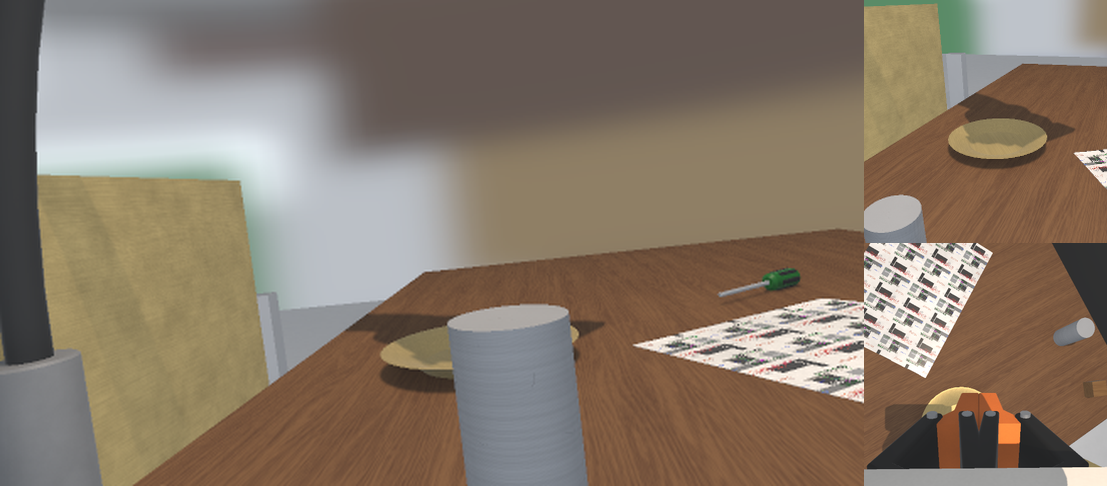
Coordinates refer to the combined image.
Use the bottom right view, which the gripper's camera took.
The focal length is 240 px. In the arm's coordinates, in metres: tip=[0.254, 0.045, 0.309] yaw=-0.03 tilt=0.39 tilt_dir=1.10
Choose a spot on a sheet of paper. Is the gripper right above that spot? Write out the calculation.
Sheet of paper: pixel (908, 294)
Going straight down, the gripper lands at: (949, 394)
Offset right in the picture ≈ -0.079 m
Offset up in the picture ≈ 0.197 m
Picture right, in the arm's axes = (cos(yaw), sin(yaw)) = (cos(-0.03), sin(-0.03)) = (1.000, -0.030)
Picture up, in the arm's axes = (-sin(yaw), cos(yaw)) = (0.030, 1.000)
Move = offset right × picture right + offset up × picture up = -0.079 × (1.000, -0.030) + 0.197 × (0.030, 1.000) = (-0.073, 0.199) m
Goal = tip + move = (0.254, 0.045) + (-0.073, 0.199) = (0.181, 0.244) m
Distance to move = √((-0.073)² + 0.199²) = 0.212 m
Lined up (within 0.02 m)? 0.212 ≥ 0.02, so no
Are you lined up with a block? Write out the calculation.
Block: pixel (1095, 388)
Going straight down, the gripper lands at: (949, 394)
Offset right in the picture ≈ 0.303 m
Offset up in the picture ≈ 0.012 m
Picture right, in the arm's axes = (cos(yaw), sin(yaw)) = (cos(-0.03), sin(-0.03)) = (1.000, -0.030)
Picture up, in the arm's axes = (-sin(yaw), cos(yaw)) = (0.030, 1.000)
Move = offset right × picture right + offset up × picture up = 0.303 × (1.000, -0.030) + 0.012 × (0.030, 1.000) = (0.303, 0.003) m
Goal = tip + move = (0.254, 0.045) + (0.303, 0.003) = (0.557, 0.048) m
Distance to move = √(0.303² + 0.003²) = 0.303 m
Lined up (within 0.02 m)? 0.303 ≥ 0.02, so no
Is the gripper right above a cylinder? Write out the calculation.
Cylinder: pixel (1074, 331)
Going straight down, the gripper lands at: (949, 394)
Offset right in the picture ≈ 0.227 m
Offset up in the picture ≈ 0.118 m
Picture right, in the arm's axes = (cos(yaw), sin(yaw)) = (cos(-0.03), sin(-0.03)) = (1.000, -0.030)
Picture up, in the arm's axes = (-sin(yaw), cos(yaw)) = (0.030, 1.000)
Move = offset right × picture right + offset up × picture up = 0.227 × (1.000, -0.030) + 0.118 × (0.030, 1.000) = (0.231, 0.111) m
Goal = tip + move = (0.254, 0.045) + (0.231, 0.111) = (0.485, 0.156) m
Distance to move = √(0.231² + 0.111²) = 0.256 m
Lined up (within 0.02 m)? 0.256 ≥ 0.02, so no
